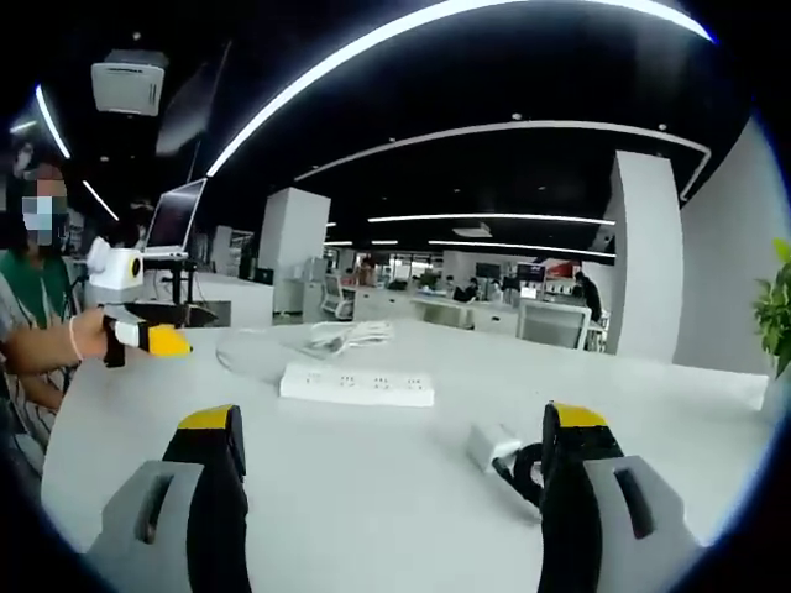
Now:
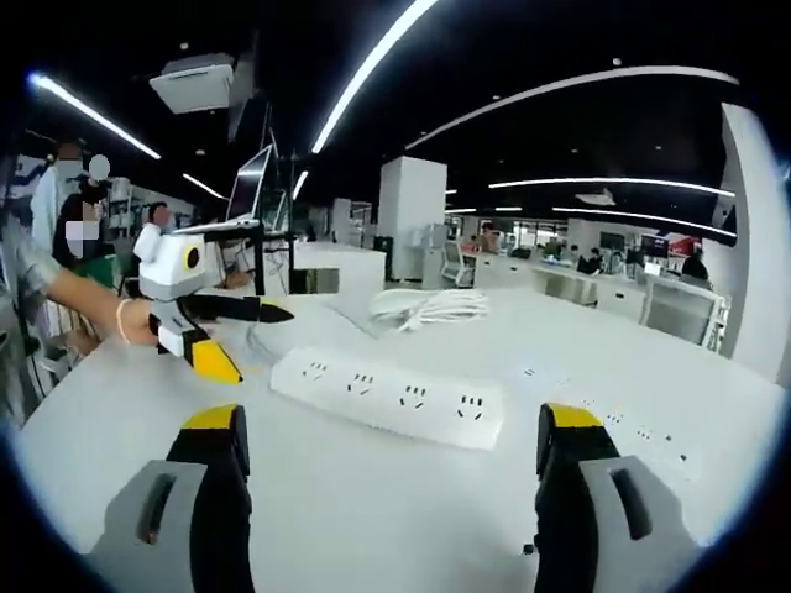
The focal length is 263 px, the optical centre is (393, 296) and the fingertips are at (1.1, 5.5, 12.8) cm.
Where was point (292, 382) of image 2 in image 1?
[299, 386]
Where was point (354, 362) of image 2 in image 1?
[335, 370]
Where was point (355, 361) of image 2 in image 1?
[335, 371]
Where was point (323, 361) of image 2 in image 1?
[314, 371]
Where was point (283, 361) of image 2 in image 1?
[285, 373]
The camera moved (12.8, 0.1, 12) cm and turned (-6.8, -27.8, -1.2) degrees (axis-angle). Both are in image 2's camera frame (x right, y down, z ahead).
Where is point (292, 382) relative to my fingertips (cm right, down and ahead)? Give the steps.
In image 1: (299, 386)
Lens distortion: small
Without the rotation = (299, 386) rotated by (6.8, 27.8, 1.2) degrees = (430, 348)
Parallax in x = 430 - 292 = 138 px
Pixels from centre = 430 - 393 = 37 px
Depth = (focal length * move right - pixels from centre * move ahead) / parallax = (263 * 12.8 - 37 * 12) / 138 = (3366.4 - 444) / 138 = 2922.4 / 138 = 21.2 cm
Right of the camera ~ -9.0 cm
Down from the camera ~ 7.6 cm
Offset = (right, down, depth) - fingertips = (-9.0, 7.6, 21.2) - (1.1, 5.5, 12.8) = (-10.1, 2.1, 8.4) cm
Would the fingertips close on that exact spot? no
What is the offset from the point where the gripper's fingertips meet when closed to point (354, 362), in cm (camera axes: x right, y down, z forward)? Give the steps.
In image 1: (335, 370)
Lens distortion: small
Without the rotation = (335, 370) rotated by (6.8, 27.8, 1.2) degrees = (464, 337)
Parallax in x = 464 - 354 = 110 px
Pixels from centre = 464 - 393 = 71 px
Depth = (focal length * move right - pixels from centre * move ahead) / parallax = (263 * 12.8 - 71 * 12) / 110 = (3366.4 - 852) / 110 = 2514.4 / 110 = 22.9 cm
Right of the camera ~ -3.6 cm
Down from the camera ~ 5.9 cm
Offset = (right, down, depth) - fingertips = (-3.6, 5.9, 22.9) - (1.1, 5.5, 12.8) = (-4.7, 0.4, 10.1) cm
Would the fingertips close on that exact spot? no
